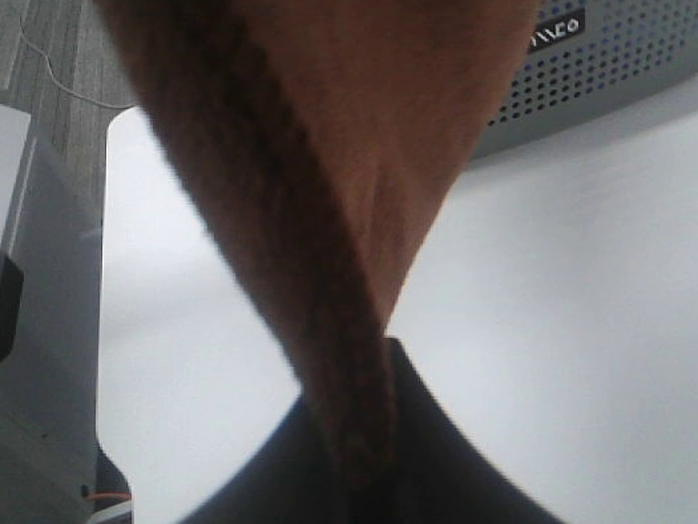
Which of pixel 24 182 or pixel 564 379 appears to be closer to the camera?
pixel 564 379

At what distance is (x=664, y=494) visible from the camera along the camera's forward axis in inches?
12.76

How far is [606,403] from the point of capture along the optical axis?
0.355 m

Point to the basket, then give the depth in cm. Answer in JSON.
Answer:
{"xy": [624, 28], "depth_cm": 42.4}

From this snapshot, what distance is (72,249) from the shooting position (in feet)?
3.538

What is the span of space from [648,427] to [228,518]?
0.325 meters

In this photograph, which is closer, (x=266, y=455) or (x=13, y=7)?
(x=266, y=455)

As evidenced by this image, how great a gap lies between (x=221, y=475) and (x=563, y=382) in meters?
0.198

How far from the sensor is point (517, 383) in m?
0.374

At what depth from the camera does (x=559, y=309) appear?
39.4 cm

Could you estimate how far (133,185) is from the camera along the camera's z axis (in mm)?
561

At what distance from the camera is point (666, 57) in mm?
453

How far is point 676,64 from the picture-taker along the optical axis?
461 mm

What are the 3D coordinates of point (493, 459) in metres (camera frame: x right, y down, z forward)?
(0.075, 0.102, 0.353)

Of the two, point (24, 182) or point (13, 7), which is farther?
point (13, 7)

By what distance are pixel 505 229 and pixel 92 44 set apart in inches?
73.87

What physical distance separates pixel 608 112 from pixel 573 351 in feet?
0.650

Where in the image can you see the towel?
(334, 121)

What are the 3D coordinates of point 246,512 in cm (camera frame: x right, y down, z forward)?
(-1.0, 2.5, 6.9)
